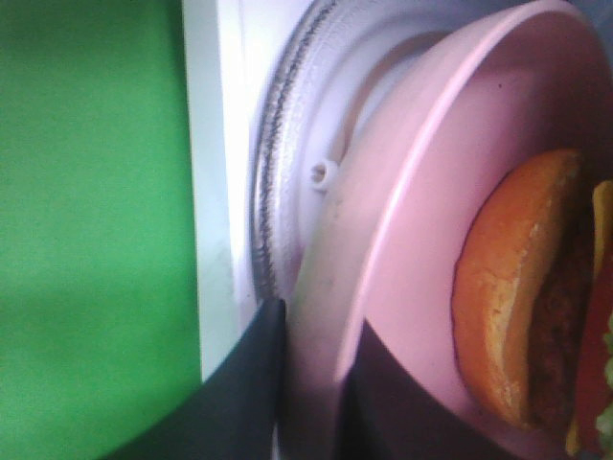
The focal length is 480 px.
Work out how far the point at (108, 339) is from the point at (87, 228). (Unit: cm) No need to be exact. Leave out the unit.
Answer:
4
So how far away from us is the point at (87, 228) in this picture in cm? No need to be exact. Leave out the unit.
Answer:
17
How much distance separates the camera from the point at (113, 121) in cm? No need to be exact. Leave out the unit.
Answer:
17
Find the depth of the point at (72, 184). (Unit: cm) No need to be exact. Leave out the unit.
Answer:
16
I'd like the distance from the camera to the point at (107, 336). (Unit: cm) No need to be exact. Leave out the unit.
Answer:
17
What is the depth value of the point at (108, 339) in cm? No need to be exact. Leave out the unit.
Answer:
17
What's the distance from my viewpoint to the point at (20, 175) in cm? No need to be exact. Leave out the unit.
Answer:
16
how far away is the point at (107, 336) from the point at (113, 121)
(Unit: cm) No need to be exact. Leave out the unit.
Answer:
8
